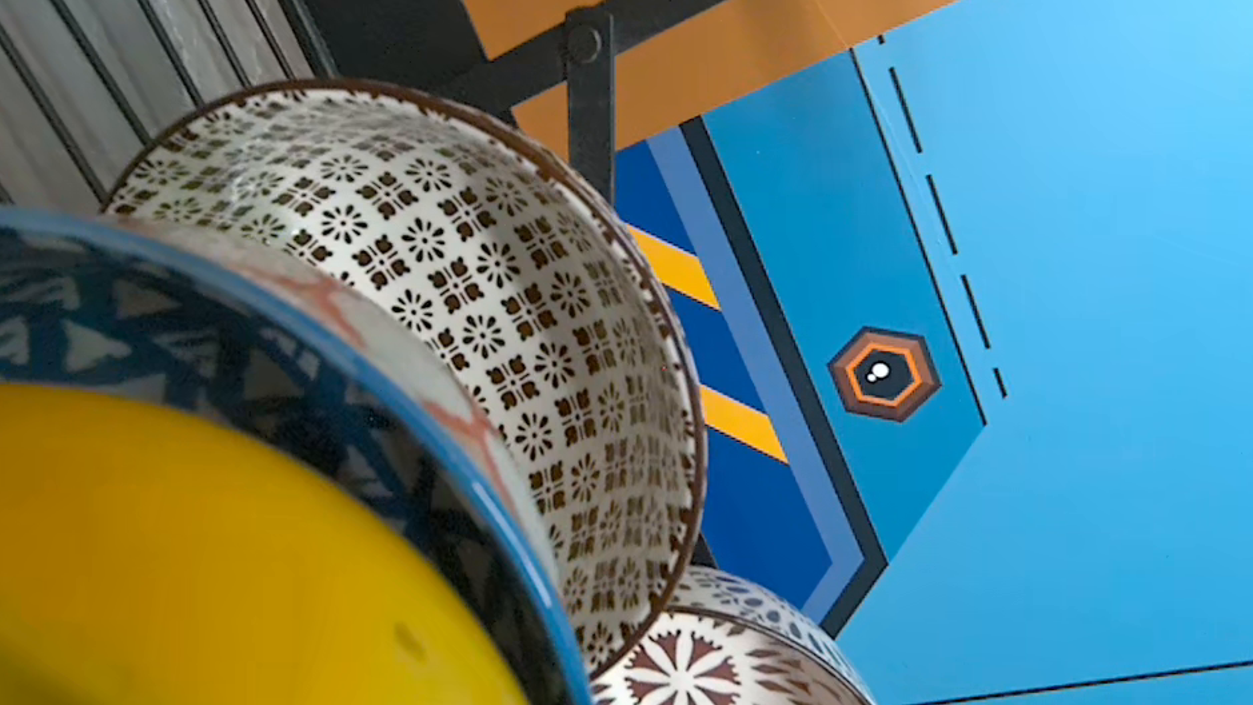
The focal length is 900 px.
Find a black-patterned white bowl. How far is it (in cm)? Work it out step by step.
Position in the image: (388, 184)
Endpoints: (237, 95), (696, 527)
Apparent size = √((696 − 237)² + (527 − 95)²) = 630 px
Real size ≈ 12.5 cm
Distance from the camera = focal length × real size ÷ apparent size = 900 × 12.5 ÷ 630 = 17.9 cm
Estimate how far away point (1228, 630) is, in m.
0.41
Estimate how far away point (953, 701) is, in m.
0.48
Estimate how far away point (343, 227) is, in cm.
19.2
